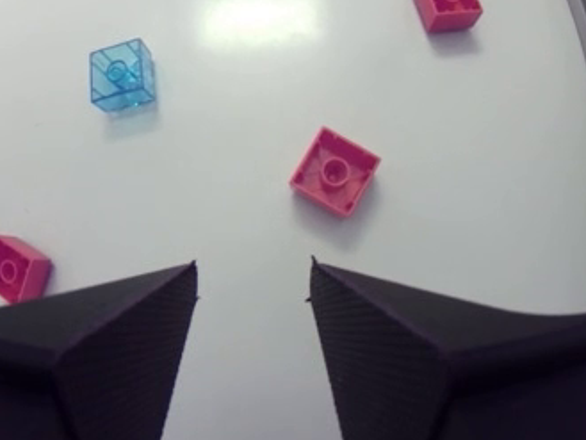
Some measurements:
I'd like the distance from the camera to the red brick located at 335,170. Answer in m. Around 0.190 m.
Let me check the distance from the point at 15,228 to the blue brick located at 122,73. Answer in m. That's roughly 0.119 m.
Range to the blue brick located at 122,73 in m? 0.191 m, roughly.
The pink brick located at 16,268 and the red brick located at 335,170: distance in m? That's roughly 0.180 m.
